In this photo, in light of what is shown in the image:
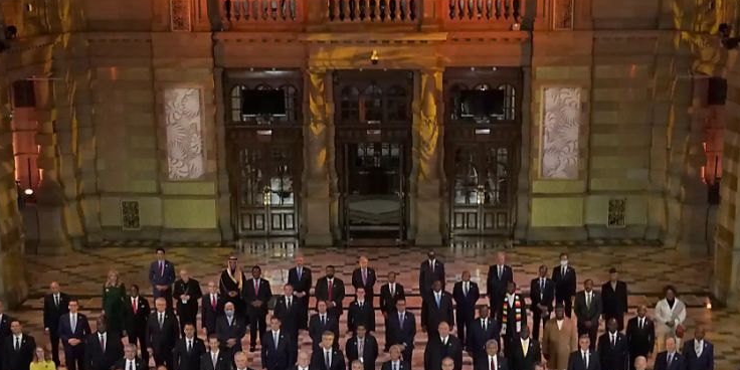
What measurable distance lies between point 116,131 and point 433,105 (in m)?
7.17

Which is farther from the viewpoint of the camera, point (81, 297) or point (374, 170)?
point (374, 170)

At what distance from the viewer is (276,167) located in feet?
75.9

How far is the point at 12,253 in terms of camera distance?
18763 mm

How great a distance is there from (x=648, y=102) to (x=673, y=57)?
1119 mm

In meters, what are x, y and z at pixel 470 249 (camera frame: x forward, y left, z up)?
(22.52, -2.22, -1.44)

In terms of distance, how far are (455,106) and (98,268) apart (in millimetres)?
8575

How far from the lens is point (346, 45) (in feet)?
71.2

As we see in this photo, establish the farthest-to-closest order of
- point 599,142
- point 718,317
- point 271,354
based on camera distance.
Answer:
point 599,142 > point 718,317 > point 271,354

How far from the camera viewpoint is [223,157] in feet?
75.0

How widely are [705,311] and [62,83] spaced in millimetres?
13914

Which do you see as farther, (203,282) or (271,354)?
(203,282)

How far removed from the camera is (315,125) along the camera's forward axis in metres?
22.3

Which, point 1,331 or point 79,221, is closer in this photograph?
point 1,331

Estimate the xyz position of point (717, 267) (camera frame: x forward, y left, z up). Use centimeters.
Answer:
(1907, -651, -155)

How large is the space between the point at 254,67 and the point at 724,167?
10.0 meters

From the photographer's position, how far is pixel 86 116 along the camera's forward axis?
22.5m

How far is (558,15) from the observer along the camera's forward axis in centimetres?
2210

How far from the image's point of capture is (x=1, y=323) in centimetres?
1410

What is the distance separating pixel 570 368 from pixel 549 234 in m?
10.5

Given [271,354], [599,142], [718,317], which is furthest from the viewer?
[599,142]

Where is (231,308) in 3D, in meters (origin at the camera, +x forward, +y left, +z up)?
(14.14, 1.93, -1.72)

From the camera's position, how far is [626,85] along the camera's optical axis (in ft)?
73.6
